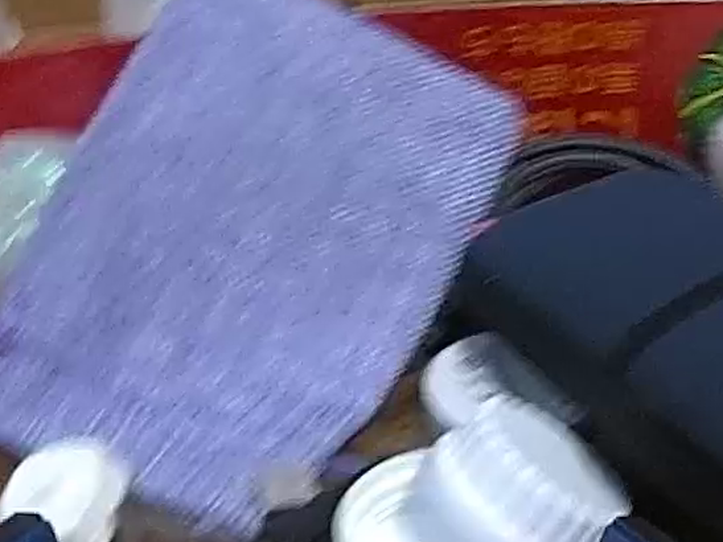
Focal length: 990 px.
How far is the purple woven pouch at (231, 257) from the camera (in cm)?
24.2
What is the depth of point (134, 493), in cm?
20.8
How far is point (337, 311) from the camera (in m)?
0.241
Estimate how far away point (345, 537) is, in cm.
18.5
